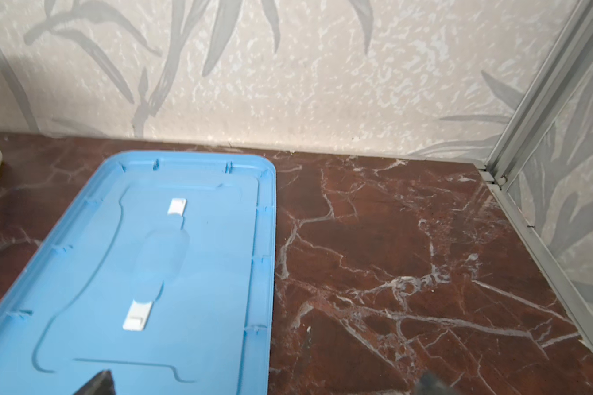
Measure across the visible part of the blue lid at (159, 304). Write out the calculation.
True span: about 25.2 cm
Edge pixels: (5, 295), (271, 311)
Span in pixels = sqrt((271 - 5)^2 + (311 - 295)^2) = 266 px
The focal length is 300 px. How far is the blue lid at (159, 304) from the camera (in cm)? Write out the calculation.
Depth = focal length * true span / span in pixels = 300 * 25.2 / 266 = 28.4 cm
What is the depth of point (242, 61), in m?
0.446
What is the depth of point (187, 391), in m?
0.235
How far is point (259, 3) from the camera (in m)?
0.396
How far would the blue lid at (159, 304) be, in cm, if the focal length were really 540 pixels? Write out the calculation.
Depth = focal length * true span / span in pixels = 540 * 25.2 / 266 = 51.2 cm
